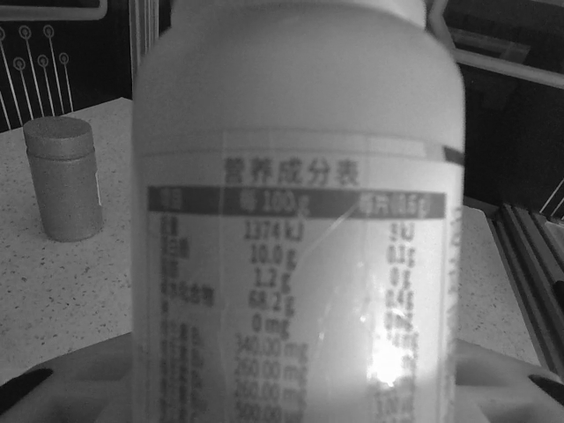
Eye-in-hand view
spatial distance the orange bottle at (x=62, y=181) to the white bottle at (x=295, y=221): 31.8 centimetres
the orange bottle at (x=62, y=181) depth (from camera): 29.6 centimetres
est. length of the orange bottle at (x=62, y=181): 11.7 centimetres
